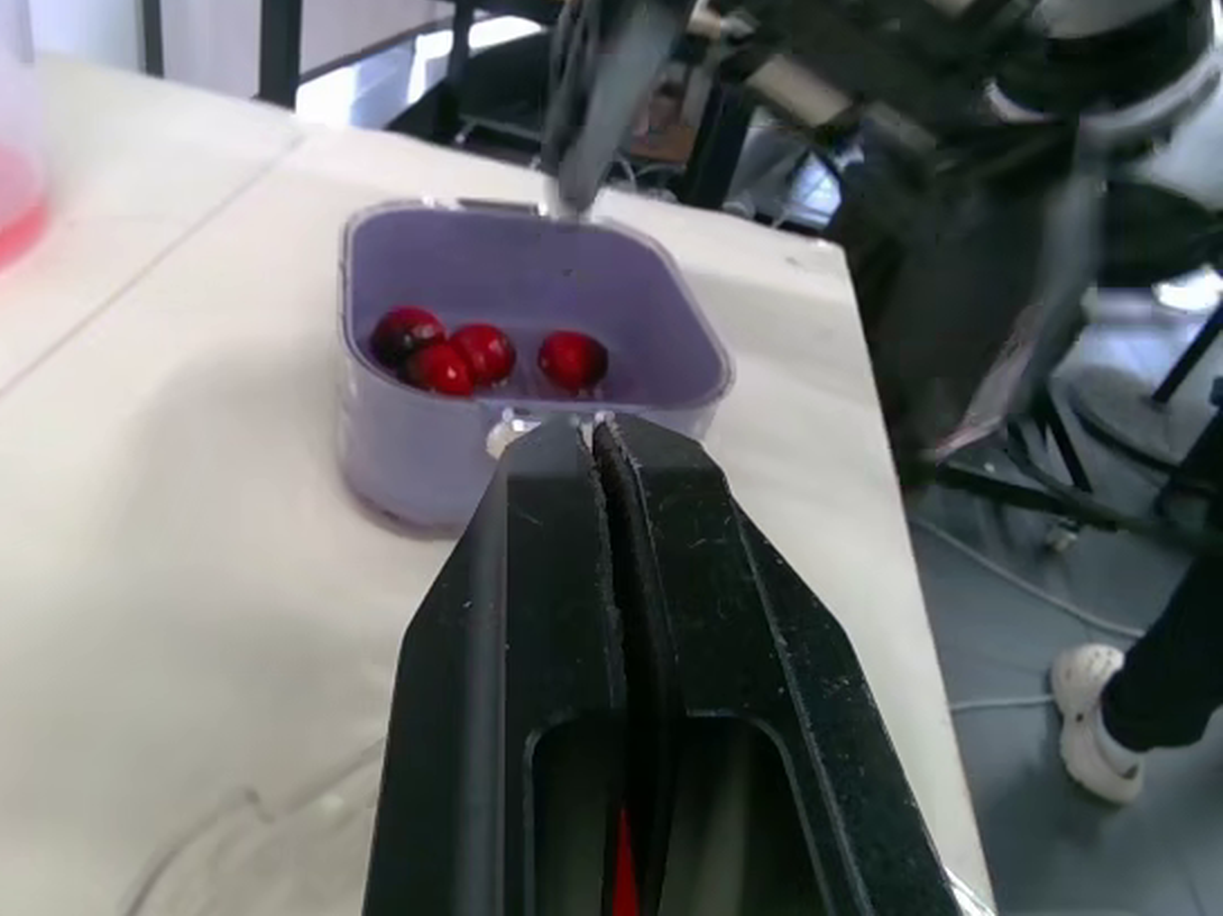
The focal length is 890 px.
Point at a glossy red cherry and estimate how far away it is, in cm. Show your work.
Pixel: (573, 355)
Opposite edges: (539, 361), (607, 361)
Size in pixels = 607 - 539 = 68 px
True size: about 3.1 cm
Distance = focal length * true size / size in pixels = 890 * 3.1 / 68 = 40.6 cm
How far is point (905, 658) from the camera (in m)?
0.320
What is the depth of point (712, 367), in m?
0.338
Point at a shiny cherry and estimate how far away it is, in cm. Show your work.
Pixel: (407, 331)
Opposite edges: (374, 350), (434, 315)
Size in pixels = sqrt((434 - 374)^2 + (350 - 315)^2) = 69 px
True size: about 3.0 cm
Distance = focal length * true size / size in pixels = 890 * 3.0 / 69 = 38.7 cm
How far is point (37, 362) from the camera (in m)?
0.382
